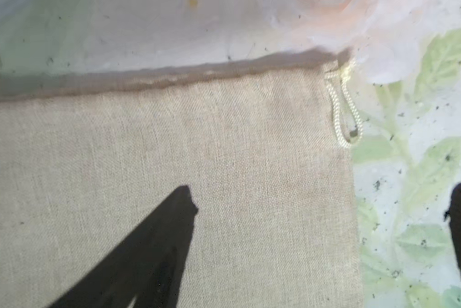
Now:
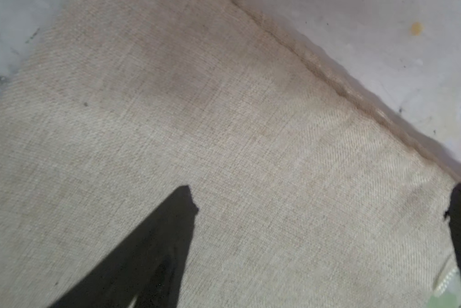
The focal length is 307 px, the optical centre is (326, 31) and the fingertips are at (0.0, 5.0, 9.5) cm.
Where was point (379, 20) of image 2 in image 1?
[164, 18]
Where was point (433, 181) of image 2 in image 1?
[275, 82]
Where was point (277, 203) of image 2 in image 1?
[195, 181]
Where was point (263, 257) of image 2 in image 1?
[214, 219]
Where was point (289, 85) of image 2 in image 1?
[126, 110]
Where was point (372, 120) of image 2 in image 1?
[197, 83]
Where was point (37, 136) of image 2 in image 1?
[14, 260]
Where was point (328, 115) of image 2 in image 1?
[166, 105]
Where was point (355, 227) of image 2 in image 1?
[261, 152]
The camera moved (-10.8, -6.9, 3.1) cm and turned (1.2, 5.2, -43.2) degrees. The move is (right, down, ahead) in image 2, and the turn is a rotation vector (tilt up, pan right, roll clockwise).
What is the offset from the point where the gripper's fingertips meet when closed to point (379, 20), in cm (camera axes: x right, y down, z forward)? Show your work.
Same point in image 1: (164, 18)
Lens distortion: small
With the camera's turn undone = (164, 18) rotated by (-1.2, -5.2, 43.2) degrees = (184, -99)
Disparity in x = 184 - 379 = -195 px
Pixels from centre = 184 - 326 = -142 px
Depth = (focal length · move right - pixels from centre · move ahead) / disparity = (307 · (-10.8) - (-142) · 3.1) / (-195) = (-3315.6 - (-440.2)) / (-195) = -2875.4 / (-195) = 14.7 cm
Right of the camera = (x - centre x) · depth / focal length = (379 - 326) · 14.7 / 307 = 2.5 cm
Down from the camera = (y - centre y) · depth / focal length = (20 - 31) · 14.7 / 307 = -0.5 cm
From the fingertips = (right, down, depth) - fingertips = (2.5, -0.5, 14.7) - (0.0, 5.0, 9.5) = (2.5, -5.5, 5.2) cm
Is that point where the fingertips would close? no
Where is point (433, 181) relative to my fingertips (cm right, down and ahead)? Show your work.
Same point in image 1: (275, 82)
Lens distortion: small
With the camera's turn undone = (275, 82) rotated by (-1.2, -5.2, 43.2) degrees = (224, 29)
Disparity in x = 224 - 433 = -209 px
Pixels from centre = 224 - 326 = -102 px
Depth = (focal length · move right - pixels from centre · move ahead) / disparity = (307 · (-10.8) - (-102) · 3.1) / (-209) = (-3315.6 - (-316.2)) / (-209) = -2999.4 / (-209) = 14.4 cm
Right of the camera ≈ 5.1 cm
Down from the camera ≈ 6.6 cm
From the fingertips = (right, down, depth) - fingertips = (5.1, 6.6, 14.4) - (0.0, 5.0, 9.5) = (5.1, 1.6, 4.9) cm
Is that point where the fingertips would close? no
